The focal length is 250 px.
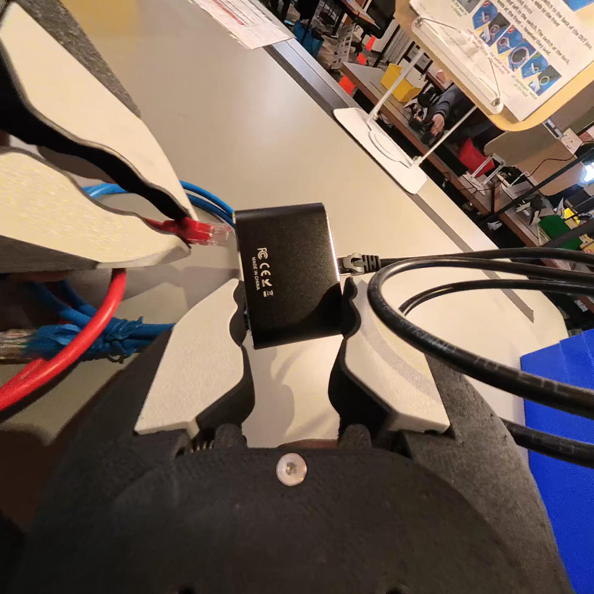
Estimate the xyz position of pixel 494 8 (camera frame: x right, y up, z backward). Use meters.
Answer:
(0.312, 0.454, -0.393)

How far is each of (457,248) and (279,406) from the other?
1.523 feet

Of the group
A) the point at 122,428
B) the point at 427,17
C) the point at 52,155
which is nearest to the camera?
the point at 122,428

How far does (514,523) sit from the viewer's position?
0.046 meters

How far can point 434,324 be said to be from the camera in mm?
311

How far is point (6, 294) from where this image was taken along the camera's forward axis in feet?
0.423

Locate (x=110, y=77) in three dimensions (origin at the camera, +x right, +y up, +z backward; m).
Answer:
(-0.072, 0.085, -0.096)

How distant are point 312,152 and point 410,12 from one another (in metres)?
0.344

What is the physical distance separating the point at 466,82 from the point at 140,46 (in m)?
0.503

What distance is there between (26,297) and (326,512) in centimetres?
17.8

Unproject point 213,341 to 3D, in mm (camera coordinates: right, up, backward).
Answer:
(-29, -15, -86)

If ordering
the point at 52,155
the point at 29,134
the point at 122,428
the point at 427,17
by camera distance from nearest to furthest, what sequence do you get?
the point at 122,428, the point at 29,134, the point at 52,155, the point at 427,17

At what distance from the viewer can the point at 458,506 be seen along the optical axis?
0.045 m

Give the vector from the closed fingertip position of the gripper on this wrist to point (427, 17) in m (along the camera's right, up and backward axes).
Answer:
(0.225, 0.470, -0.282)

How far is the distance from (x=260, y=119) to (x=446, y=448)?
1.324 feet

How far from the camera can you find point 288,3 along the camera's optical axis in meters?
3.205

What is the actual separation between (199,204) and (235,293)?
14.0cm

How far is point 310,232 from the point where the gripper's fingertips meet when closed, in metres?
0.029

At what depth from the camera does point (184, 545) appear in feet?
0.133

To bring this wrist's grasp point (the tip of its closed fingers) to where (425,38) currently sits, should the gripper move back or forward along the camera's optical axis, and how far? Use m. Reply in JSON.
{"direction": "forward", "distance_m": 0.289}

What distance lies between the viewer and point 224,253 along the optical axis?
0.208m

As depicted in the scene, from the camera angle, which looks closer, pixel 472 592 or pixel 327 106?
pixel 472 592

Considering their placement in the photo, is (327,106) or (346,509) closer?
(346,509)

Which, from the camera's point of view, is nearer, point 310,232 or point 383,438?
point 383,438

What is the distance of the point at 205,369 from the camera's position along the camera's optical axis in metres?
0.076

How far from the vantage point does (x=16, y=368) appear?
118 millimetres

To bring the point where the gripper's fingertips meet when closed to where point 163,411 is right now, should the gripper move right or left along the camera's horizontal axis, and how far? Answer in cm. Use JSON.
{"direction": "left", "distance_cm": 3.4}
